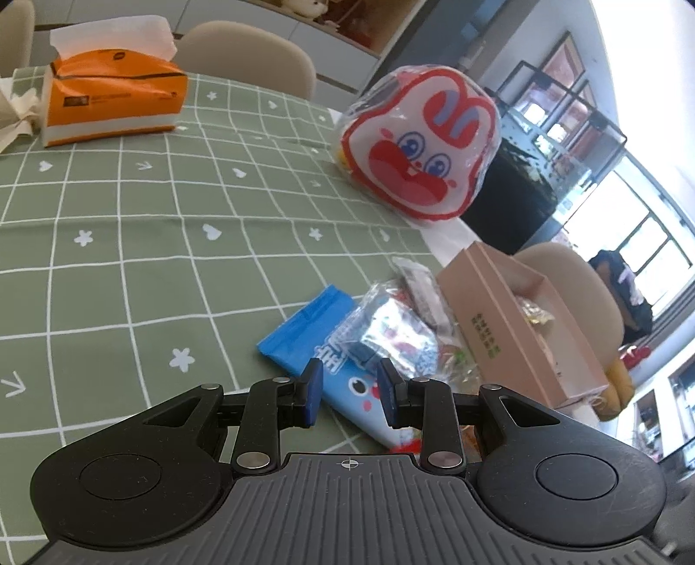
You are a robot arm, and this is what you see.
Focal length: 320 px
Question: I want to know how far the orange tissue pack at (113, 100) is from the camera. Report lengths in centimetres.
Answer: 20.4 cm.

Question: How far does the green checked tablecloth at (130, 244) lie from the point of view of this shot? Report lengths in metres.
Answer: 0.181 m.

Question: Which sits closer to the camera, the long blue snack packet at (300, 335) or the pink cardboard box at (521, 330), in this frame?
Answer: The long blue snack packet.

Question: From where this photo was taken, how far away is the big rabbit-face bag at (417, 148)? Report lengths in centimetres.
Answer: 38.1 cm.

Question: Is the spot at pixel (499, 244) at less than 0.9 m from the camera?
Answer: No.

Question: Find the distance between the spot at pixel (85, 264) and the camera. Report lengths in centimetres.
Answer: 15.2 cm.

